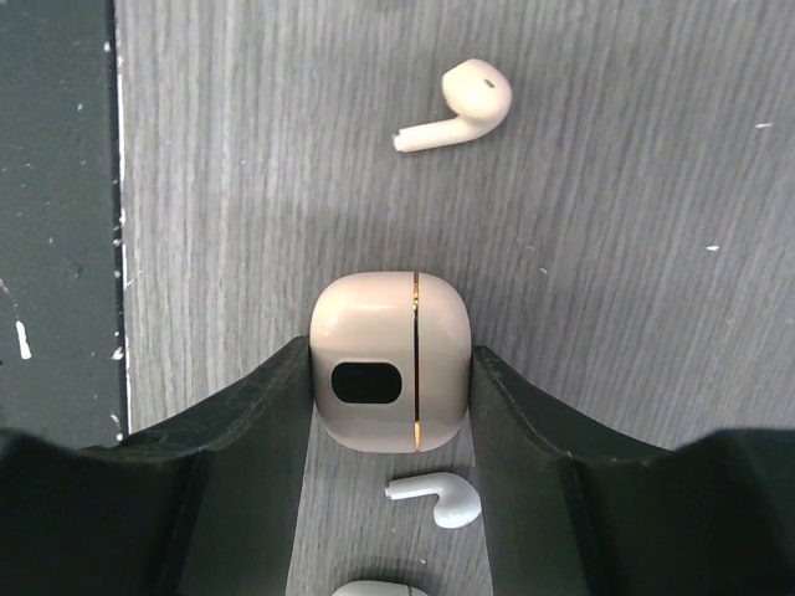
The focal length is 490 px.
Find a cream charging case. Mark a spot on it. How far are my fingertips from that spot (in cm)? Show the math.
Where the fingertips would meet: at (390, 356), depth ≈ 14.9 cm
Cream charging case: at (390, 335), depth ≈ 12.5 cm
Ahead = object depth − fingertip depth = 12.5 − 14.9 = -2.4 cm
Right of the fingertips ≈ 0.1 cm
Down from the fingertips ≈ -0.8 cm
Straight-line distance = √(ahead² + right² + down²) = √((-2.4)² + 0.1² + (-0.8)²) = 2.5 cm
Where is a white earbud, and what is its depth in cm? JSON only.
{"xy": [456, 509], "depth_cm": 16.0}
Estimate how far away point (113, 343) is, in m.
0.152
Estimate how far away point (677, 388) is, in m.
0.155
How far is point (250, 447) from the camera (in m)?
0.081
